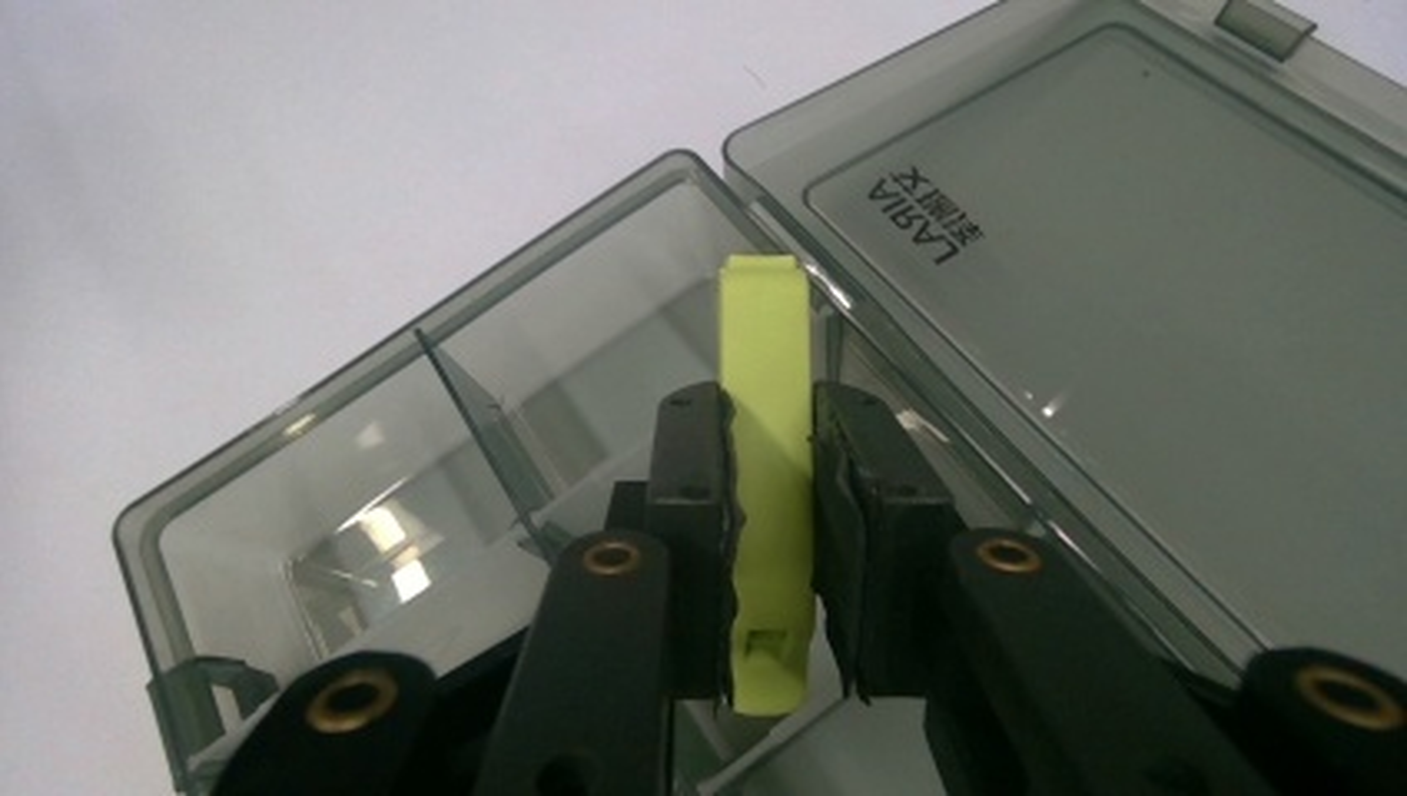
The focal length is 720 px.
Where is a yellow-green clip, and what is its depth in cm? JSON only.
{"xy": [764, 432], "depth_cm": 9.1}
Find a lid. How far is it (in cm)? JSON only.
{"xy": [1126, 283], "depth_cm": 15.9}
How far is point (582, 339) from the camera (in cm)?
16.8
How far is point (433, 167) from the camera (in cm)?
21.2
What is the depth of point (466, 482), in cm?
16.8
